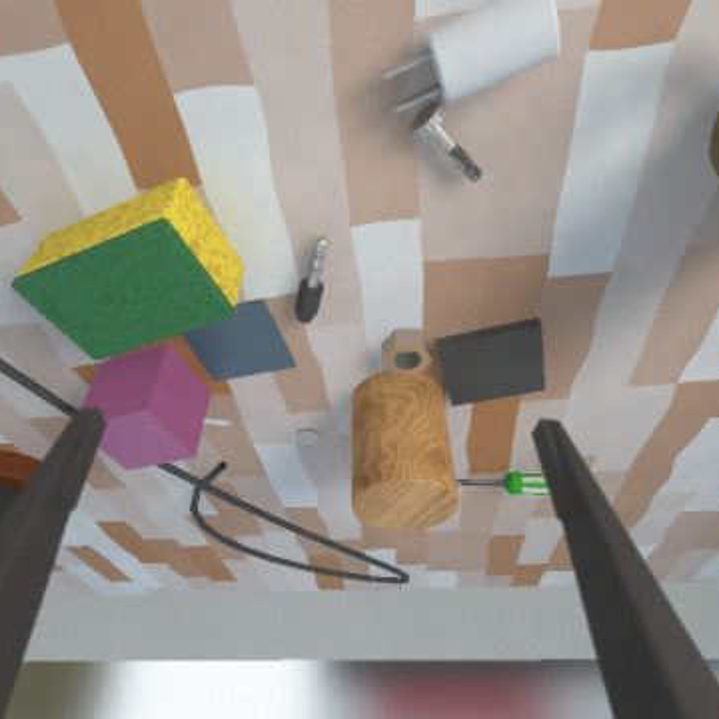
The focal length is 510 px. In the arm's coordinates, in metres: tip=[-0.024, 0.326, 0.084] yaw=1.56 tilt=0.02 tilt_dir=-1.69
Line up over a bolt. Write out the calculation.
Bolt: at (444, 136)
Where the gripper would land: (335, 152)
Gap right in the picture ≈ 0.044 m
Gap up in the picture ≈ 0.013 m
Picture right, in the arm's axes = (cos(yaw), sin(yaw)) = (cos(1.56), sin(1.56)) = (0.011, 1.000)
Picture up, in the arm's axes = (-sin(yaw), cos(yaw)) = (-1.000, 0.011)
Move = gap right * picture right + gap up * picture up = 0.044 * (0.011, 1.000) + 0.013 * (-1.000, 0.011) = (-0.013, 0.044) m
Goal = tip + move = (-0.024, 0.326) + (-0.013, 0.044) = (-0.037, 0.370) m
Length of the move = sqrt((-0.013)^2 + 0.044^2) = 0.046 m
Lined up to begin with (within 0.02 m)? 0.046 >= 0.02, so no
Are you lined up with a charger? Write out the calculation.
Charger: at (484, 48)
Where the gripper would land: (335, 152)
Gap right in the picture ≈ 0.048 m
Gap up in the picture ≈ 0.050 m
Picture right, in the arm's axes = (cos(yaw), sin(yaw)) = (cos(1.56), sin(1.56)) = (0.011, 1.000)
Picture up, in the arm's axes = (-sin(yaw), cos(yaw)) = (-1.000, 0.011)
Move = gap right * picture right + gap up * picture up = 0.048 * (0.011, 1.000) + 0.050 * (-1.000, 0.011) = (-0.049, 0.049) m
Goal = tip + move = (-0.024, 0.326) + (-0.049, 0.049) = (-0.073, 0.375) m
Length of the move = sqrt((-0.049)^2 + 0.049^2) = 0.069 m
Lined up (within 0.02 m)? 0.069 >= 0.02, so no
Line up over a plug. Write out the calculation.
Plug: at (312, 284)
Where the gripper would land: (335, 152)
Gap right in the picture ≈ -0.010 m
Gap up in the picture ≈ -0.066 m
Picture right, in the arm's axes = (cos(yaw), sin(yaw)) = (cos(1.56), sin(1.56)) = (0.011, 1.000)
Picture up, in the arm's axes = (-sin(yaw), cos(yaw)) = (-1.000, 0.011)
Move = gap right * picture right + gap up * picture up = -0.010 * (0.011, 1.000) + (-0.066) * (-1.000, 0.011) = (0.066, -0.011) m
Goal = tip + move = (-0.024, 0.326) + (0.066, -0.011) = (0.042, 0.315) m
Length of the move = sqrt(0.066^2 + (-0.011)^2) = 0.067 m
Lined up to begin with (within 0.02 m)? 0.067 >= 0.02, so no
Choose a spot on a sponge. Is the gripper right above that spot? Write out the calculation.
Sponge: at (134, 272)
Where the gripper would land: (335, 152)
Gap right in the picture ≈ -0.086 m
Gap up in the picture ≈ -0.038 m
Picture right, in the arm's axes = (cos(yaw), sin(yaw)) = (cos(1.56), sin(1.56)) = (0.011, 1.000)
Picture up, in the arm's axes = (-sin(yaw), cos(yaw)) = (-1.000, 0.011)
Move = gap right * picture right + gap up * picture up = -0.086 * (0.011, 1.000) + (-0.038) * (-1.000, 0.011) = (0.037, -0.086) m
Goal = tip + move = (-0.024, 0.326) + (0.037, -0.086) = (0.013, 0.240) m
Length of the move = sqrt(0.037^2 + (-0.086)^2) = 0.094 m
Lined up (within 0.02 m)? 0.094 >= 0.02, so no
